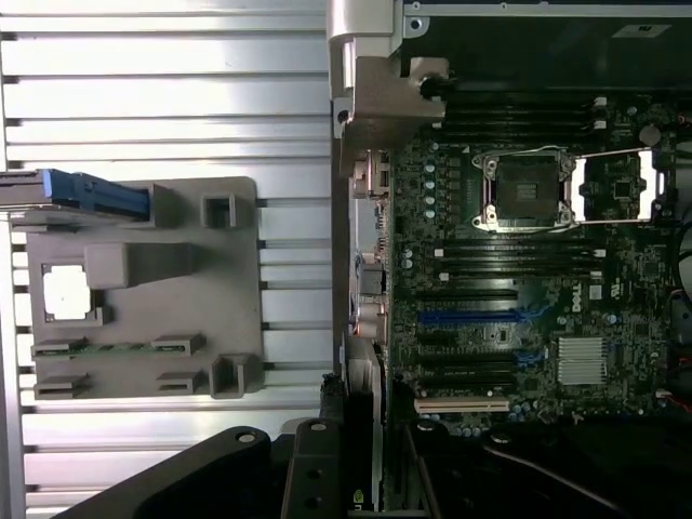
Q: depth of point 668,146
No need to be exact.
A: approx. 15 in
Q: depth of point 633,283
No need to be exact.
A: approx. 16 in
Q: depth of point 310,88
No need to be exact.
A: approx. 16 in
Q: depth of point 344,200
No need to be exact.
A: approx. 15 in
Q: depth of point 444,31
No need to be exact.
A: approx. 10 in
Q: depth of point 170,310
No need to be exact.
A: approx. 16 in
